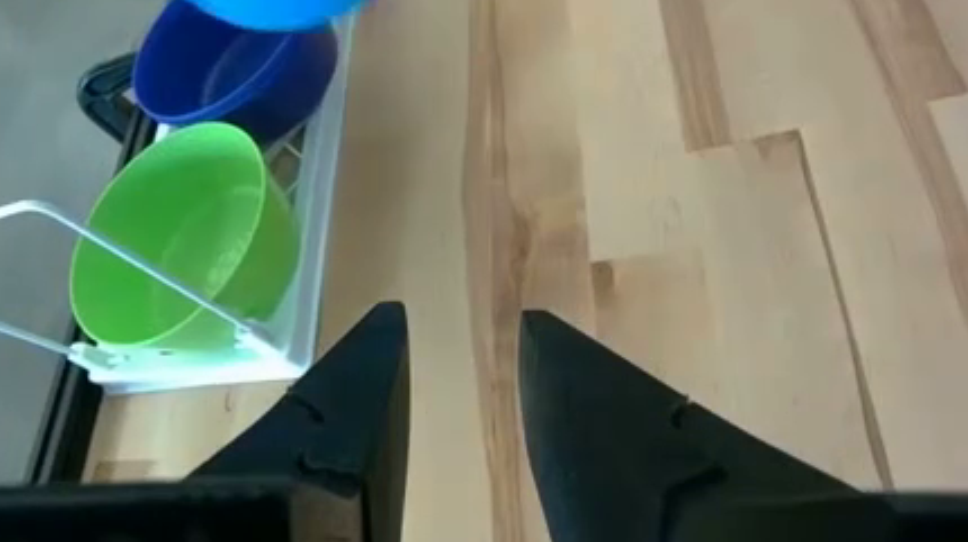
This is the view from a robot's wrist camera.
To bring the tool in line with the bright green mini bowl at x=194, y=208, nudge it left.
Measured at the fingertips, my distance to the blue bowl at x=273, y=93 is 28.0 centimetres.
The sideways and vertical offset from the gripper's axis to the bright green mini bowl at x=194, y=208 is 12.6 centimetres left and 8.1 centimetres down.
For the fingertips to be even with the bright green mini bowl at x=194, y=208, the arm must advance 28.4 centimetres.
